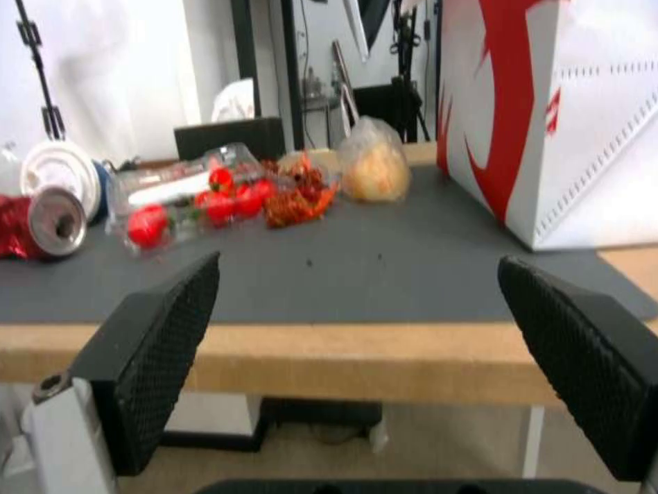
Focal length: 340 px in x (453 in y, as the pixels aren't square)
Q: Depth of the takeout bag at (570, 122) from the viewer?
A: 23.4 centimeters
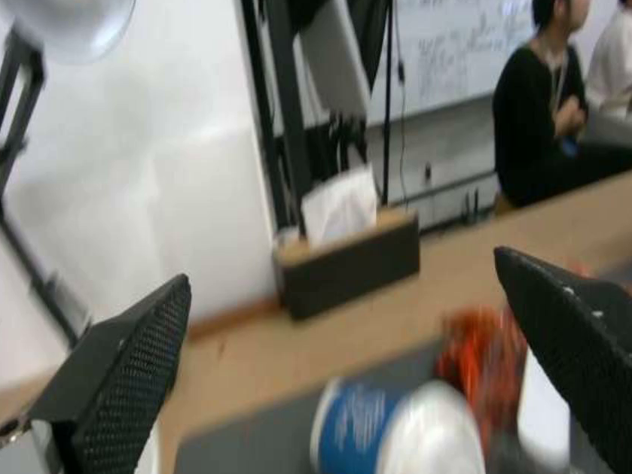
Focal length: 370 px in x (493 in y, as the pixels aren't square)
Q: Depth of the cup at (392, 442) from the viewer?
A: 22.5 centimeters
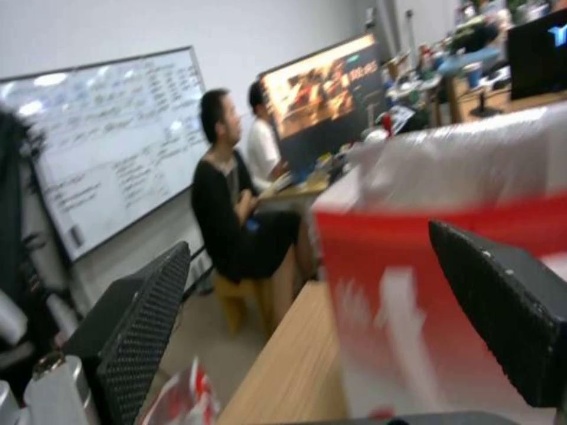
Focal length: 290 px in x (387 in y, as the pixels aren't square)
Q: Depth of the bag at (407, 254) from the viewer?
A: 25.5 centimeters
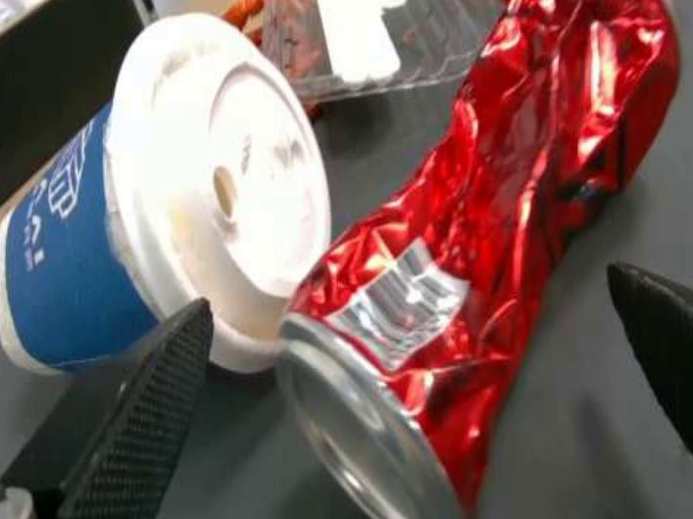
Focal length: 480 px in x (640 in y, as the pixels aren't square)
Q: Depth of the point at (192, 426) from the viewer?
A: 17.7 centimeters
